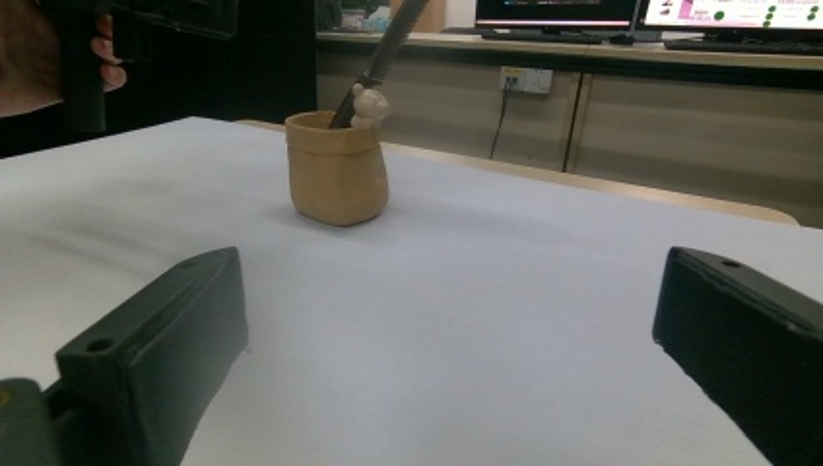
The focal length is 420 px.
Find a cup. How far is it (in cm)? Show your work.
Pixel: (338, 179)
Opposite edges: (290, 172), (383, 164)
Size in pixels = √((383 − 290)² + (172 − 164)²) = 93 px
True size ≈ 7.5 cm
Distance from the camera = focal length × true size ÷ size in pixels = 420 × 7.5 ÷ 93 = 33.9 cm
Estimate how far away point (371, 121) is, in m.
0.33
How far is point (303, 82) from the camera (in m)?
1.42
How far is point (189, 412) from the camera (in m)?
0.07
